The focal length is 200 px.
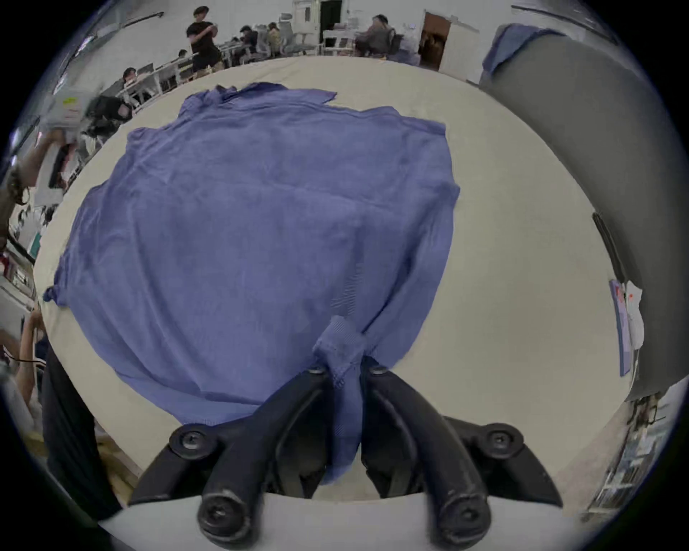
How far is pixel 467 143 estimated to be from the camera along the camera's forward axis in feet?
0.709

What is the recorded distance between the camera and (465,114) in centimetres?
28.3

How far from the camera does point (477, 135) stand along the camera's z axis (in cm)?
23.7
